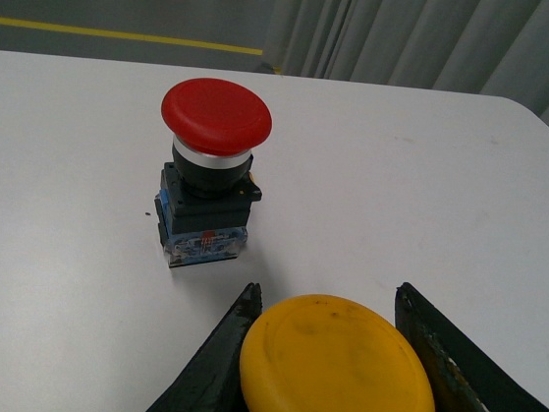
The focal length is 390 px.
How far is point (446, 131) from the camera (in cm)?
32.8
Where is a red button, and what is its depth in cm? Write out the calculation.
Position in the image: (217, 116)
Opposite edges: (162, 106), (270, 127)
Size in the image = sqrt((270 - 162)^2 + (127 - 106)^2) = 110 px
Real size: about 3.5 cm
Depth = focal length * real size / size in the image = 390 * 3.5 / 110 = 12.4 cm
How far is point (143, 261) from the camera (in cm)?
16.8
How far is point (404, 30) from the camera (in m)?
0.998
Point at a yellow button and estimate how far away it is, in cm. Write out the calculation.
Position in the image: (330, 372)
Opposite edges: (241, 367), (422, 367)
Size in the image = 422 - 241 = 181 px
Real size: about 3.3 cm
Depth = focal length * real size / size in the image = 390 * 3.3 / 181 = 7.1 cm
